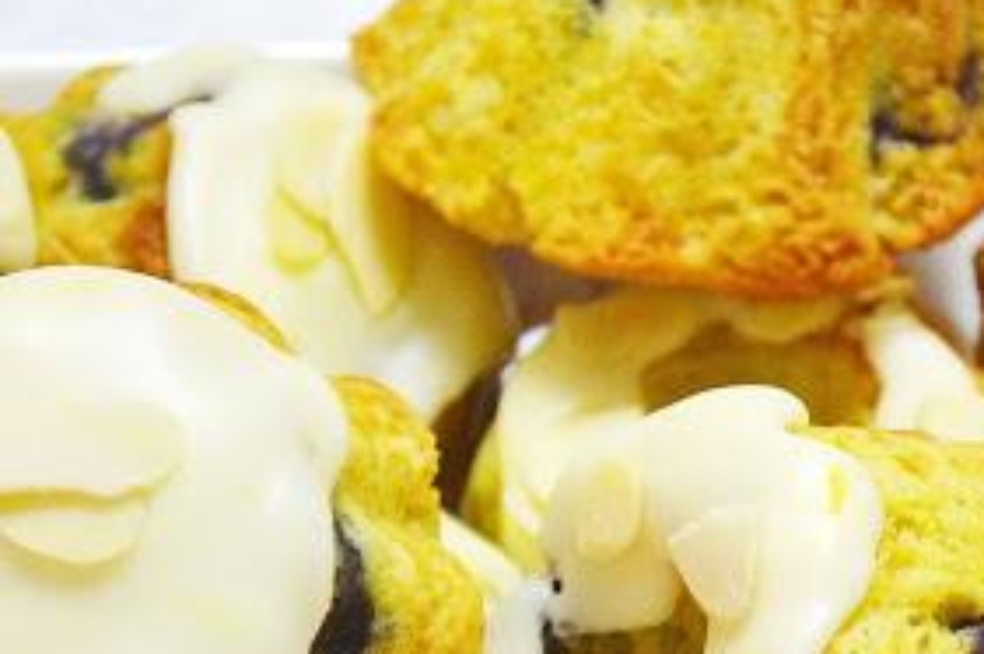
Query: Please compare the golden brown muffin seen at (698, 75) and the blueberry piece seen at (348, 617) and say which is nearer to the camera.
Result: The blueberry piece, it seems.
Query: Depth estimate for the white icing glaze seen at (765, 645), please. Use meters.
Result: That's 0.340 m.
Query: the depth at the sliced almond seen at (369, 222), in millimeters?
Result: The depth is 407 mm.
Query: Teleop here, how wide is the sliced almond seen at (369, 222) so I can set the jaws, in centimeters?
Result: It's about 0.8 cm across.
